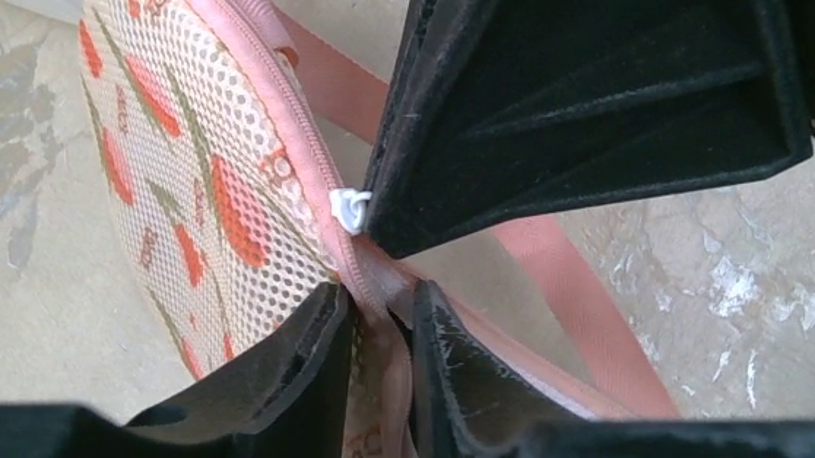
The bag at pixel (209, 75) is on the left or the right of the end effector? I'm going with left.
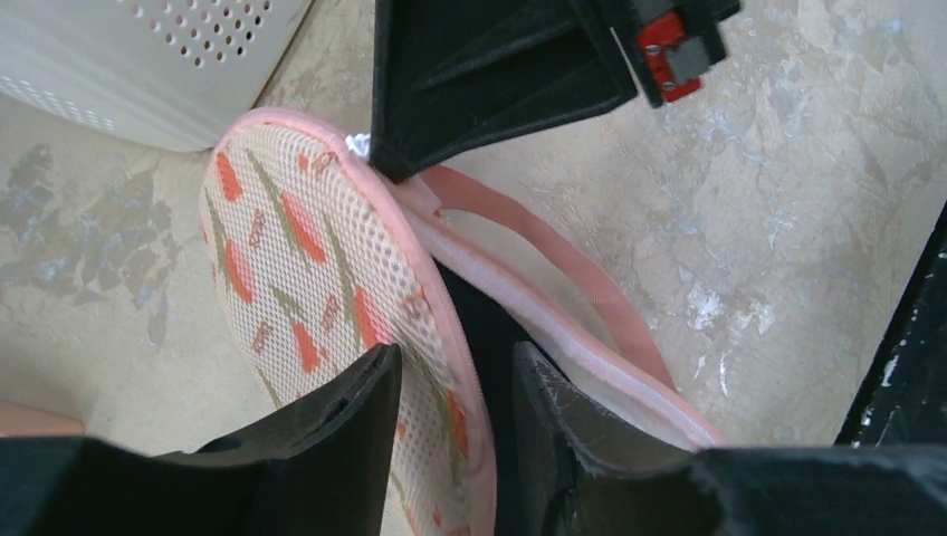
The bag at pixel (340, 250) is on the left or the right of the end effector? I'm going with left.
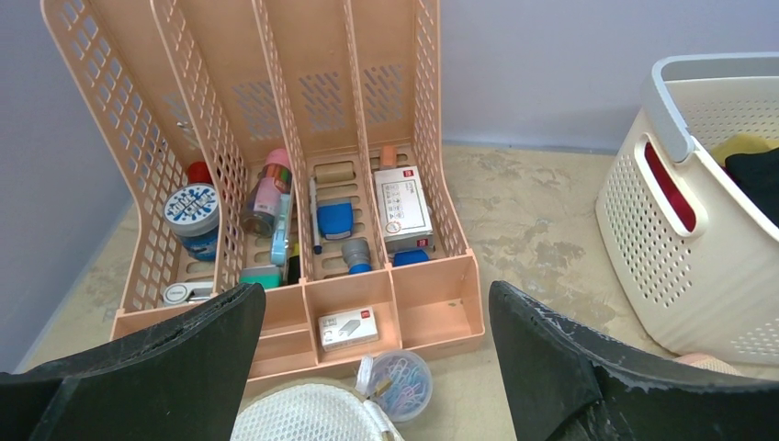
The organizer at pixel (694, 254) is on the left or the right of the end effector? I'm going with right.
